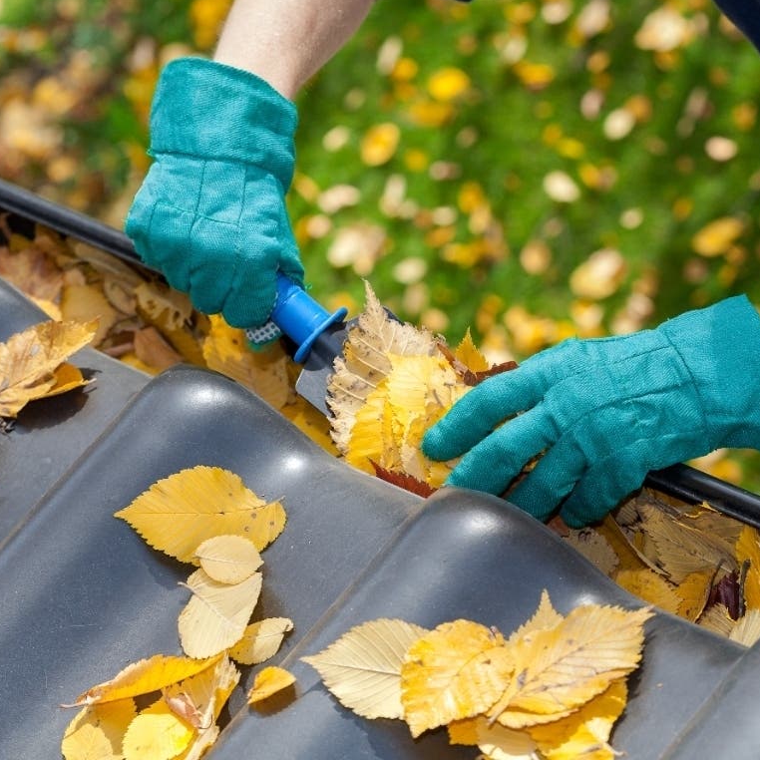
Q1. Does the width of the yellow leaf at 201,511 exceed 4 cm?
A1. yep

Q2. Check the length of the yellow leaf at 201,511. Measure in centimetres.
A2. 9.4 cm

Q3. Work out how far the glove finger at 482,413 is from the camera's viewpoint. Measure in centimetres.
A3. 98.5 cm

